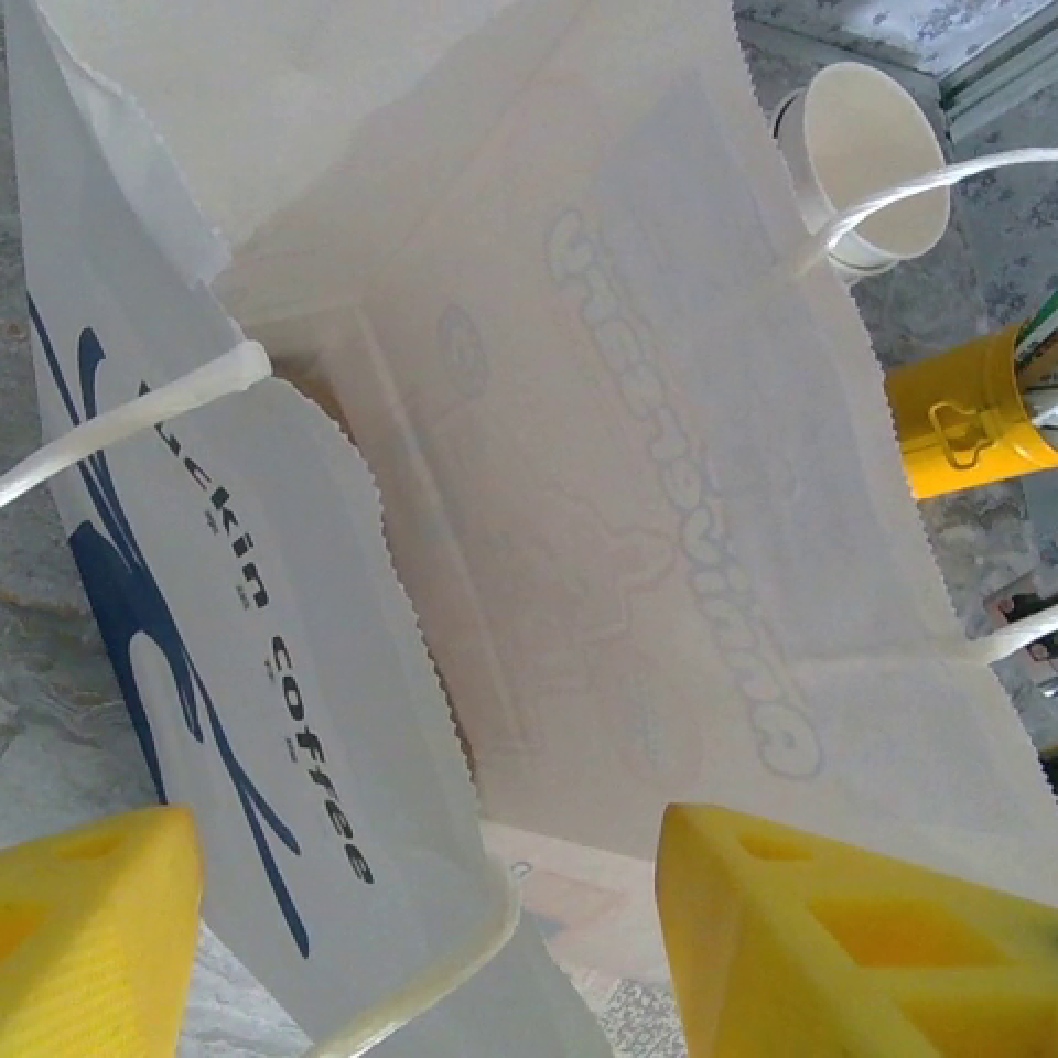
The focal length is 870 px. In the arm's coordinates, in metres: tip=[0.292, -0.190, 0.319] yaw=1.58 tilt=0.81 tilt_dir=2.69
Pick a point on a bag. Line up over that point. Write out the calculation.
Bag: at (649, 441)
Spot straight below the gripper: (120, 785)
Gap right in the picture: about 0.081 m
Gap up in the picture: about 0.079 m
Picture right, in the arm's axes = (cos(yaw), sin(yaw)) = (cos(1.58), sin(1.58)) = (-0.009, 1.000)
Picture up, in the arm's axes = (-sin(yaw), cos(yaw)) = (-1.000, -0.009)
Move = gap right * picture right + gap up * picture up = 0.081 * (-0.009, 1.000) + 0.079 * (-1.000, -0.009) = (-0.080, 0.080) m
Target = tip + move = (0.292, -0.190) + (-0.080, 0.080) = (0.212, -0.110) m
Distance to move = sqrt((-0.080)^2 + 0.080^2) = 0.113 m
Lined up before moving (within 0.02 m)? 0.113 >= 0.02, so no
